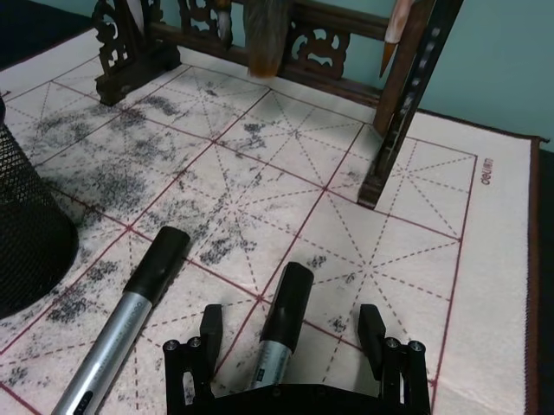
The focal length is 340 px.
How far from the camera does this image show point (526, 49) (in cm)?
27.0

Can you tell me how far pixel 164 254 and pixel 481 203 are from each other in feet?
0.731

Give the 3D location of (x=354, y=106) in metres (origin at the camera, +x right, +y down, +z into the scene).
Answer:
(0.073, -0.098, 0.325)

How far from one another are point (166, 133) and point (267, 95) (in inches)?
4.13

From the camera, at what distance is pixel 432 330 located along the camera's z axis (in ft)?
0.607

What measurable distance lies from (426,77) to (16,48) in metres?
0.420

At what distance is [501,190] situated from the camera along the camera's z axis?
25.6 cm

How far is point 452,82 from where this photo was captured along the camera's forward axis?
0.308 m

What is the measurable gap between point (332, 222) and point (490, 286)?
102mm

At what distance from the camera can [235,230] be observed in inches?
8.93

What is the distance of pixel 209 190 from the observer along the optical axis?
0.247m

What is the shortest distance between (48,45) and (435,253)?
44.2cm

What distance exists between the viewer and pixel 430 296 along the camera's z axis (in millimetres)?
199

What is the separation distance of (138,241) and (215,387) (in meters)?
0.103

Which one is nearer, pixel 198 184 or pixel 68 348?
pixel 68 348

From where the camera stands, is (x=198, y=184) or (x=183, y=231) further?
(x=198, y=184)

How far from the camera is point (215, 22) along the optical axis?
0.261 metres

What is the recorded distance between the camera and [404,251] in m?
0.219

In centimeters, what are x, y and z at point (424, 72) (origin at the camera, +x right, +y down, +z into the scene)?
(8.6, -8.0, 19.8)

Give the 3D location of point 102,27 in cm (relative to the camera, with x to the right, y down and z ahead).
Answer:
(-14.4, -15.0, 27.7)

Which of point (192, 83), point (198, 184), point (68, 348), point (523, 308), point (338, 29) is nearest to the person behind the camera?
point (68, 348)

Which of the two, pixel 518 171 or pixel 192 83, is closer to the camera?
pixel 518 171

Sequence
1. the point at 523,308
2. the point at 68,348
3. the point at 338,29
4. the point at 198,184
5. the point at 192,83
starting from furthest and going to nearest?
the point at 192,83
the point at 198,184
the point at 338,29
the point at 523,308
the point at 68,348
